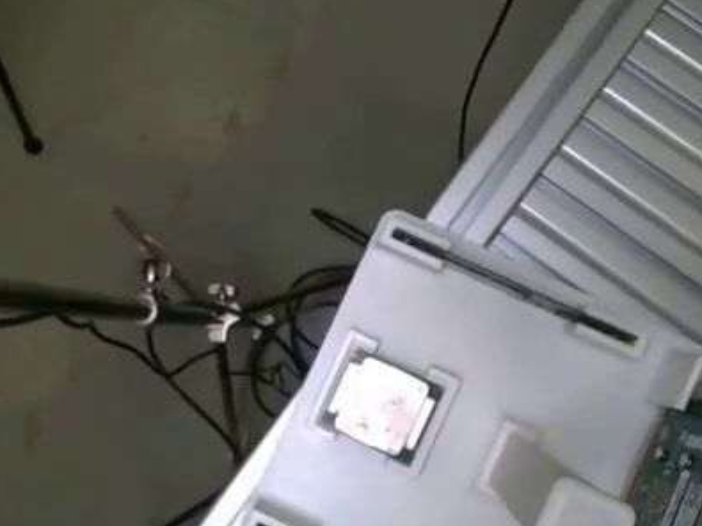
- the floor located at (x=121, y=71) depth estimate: 1.347 m
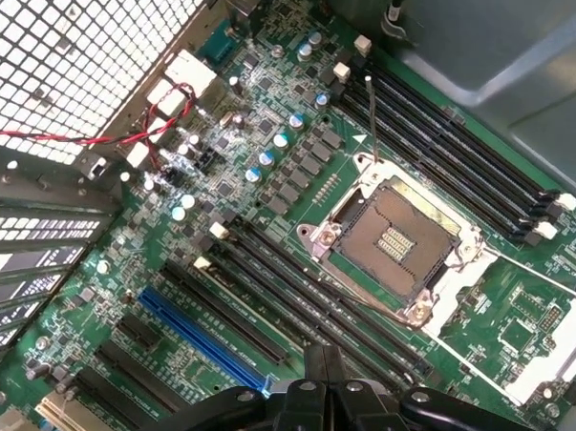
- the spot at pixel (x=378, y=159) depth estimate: 0.225 m
